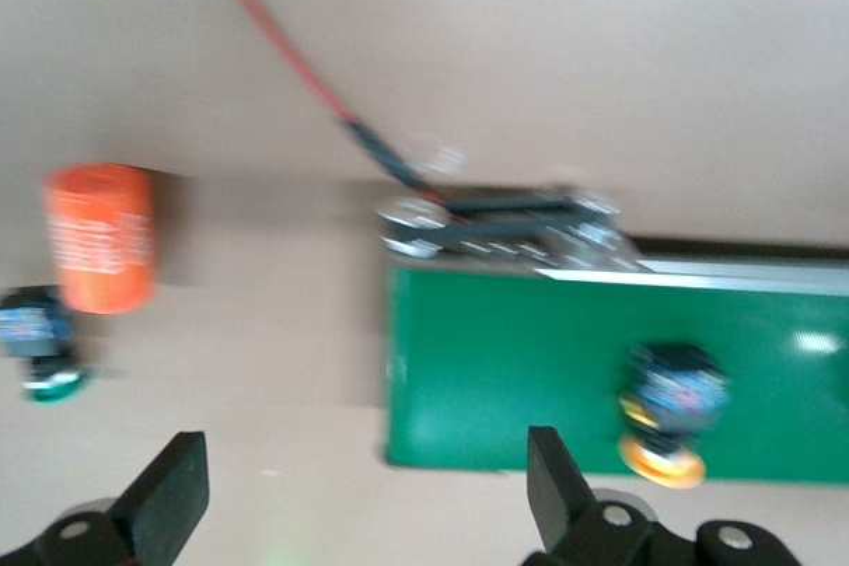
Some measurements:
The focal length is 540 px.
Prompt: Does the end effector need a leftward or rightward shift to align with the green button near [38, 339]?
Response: I'd say left.

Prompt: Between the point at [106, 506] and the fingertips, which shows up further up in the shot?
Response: In the shot, the fingertips appear further up.

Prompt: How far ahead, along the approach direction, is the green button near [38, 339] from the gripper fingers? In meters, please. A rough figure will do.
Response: 0.19 m or so.

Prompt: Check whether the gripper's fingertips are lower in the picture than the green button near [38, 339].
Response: Yes.

